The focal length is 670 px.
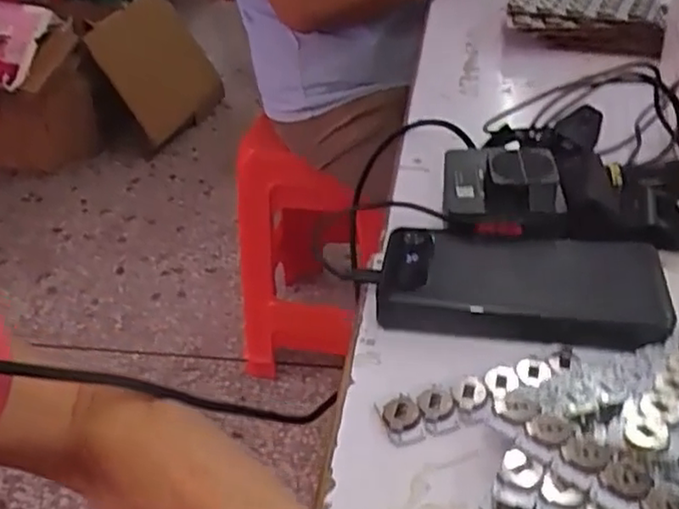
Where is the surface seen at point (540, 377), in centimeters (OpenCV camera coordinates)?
(10.1, 6.2, 33.8)

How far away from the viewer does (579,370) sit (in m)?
0.337

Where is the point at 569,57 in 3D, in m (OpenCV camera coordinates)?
(0.243, -0.209, 0.713)

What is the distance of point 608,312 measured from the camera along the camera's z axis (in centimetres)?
35.1

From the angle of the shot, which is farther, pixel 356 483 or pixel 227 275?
pixel 227 275

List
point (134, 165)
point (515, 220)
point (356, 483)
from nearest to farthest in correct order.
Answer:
point (356, 483) → point (515, 220) → point (134, 165)

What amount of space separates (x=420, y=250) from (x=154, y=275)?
5.031 ft

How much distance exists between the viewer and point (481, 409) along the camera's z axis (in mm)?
327

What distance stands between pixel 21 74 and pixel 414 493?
2.078 m

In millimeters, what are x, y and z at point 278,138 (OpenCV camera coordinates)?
(-101, -193, 1122)

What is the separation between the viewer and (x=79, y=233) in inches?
79.09

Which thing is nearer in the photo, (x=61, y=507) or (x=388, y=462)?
(x=388, y=462)

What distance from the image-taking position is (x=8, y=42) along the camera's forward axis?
6.680ft

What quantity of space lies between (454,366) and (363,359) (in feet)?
0.159

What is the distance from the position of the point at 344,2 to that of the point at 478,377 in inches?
27.12

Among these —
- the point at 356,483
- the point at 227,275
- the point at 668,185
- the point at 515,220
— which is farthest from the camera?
the point at 227,275

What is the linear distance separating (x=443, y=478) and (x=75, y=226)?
1.943 m

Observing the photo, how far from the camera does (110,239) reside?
1.962m

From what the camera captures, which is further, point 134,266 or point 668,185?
point 134,266

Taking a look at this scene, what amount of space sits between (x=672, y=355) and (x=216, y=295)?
146.2 cm

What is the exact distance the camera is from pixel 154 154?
92.32 inches

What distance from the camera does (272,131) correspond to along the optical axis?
3.698ft

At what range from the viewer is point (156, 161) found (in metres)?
2.349
